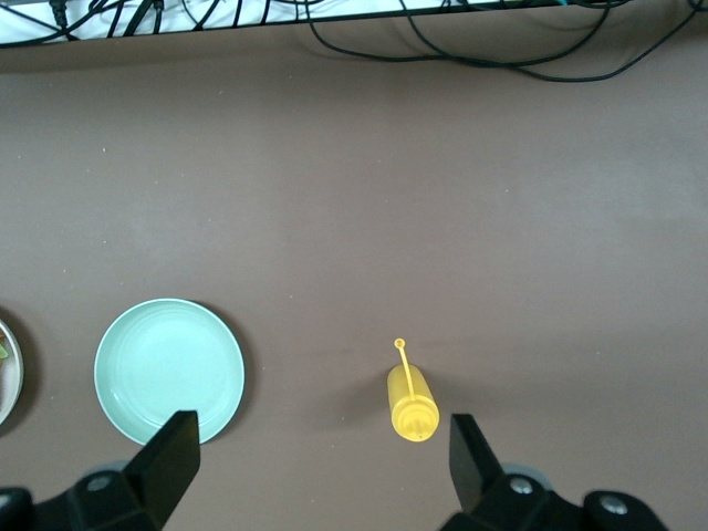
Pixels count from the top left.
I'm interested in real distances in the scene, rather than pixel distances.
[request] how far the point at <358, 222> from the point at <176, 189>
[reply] 9.9 in.
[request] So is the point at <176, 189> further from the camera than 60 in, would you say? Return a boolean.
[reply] False
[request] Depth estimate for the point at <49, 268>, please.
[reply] 23.0 in.
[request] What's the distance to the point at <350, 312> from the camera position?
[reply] 22.4 in.
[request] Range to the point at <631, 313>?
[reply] 21.9 in.
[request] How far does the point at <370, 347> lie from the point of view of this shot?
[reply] 22.3 in.
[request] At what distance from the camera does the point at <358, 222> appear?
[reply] 22.3 in.
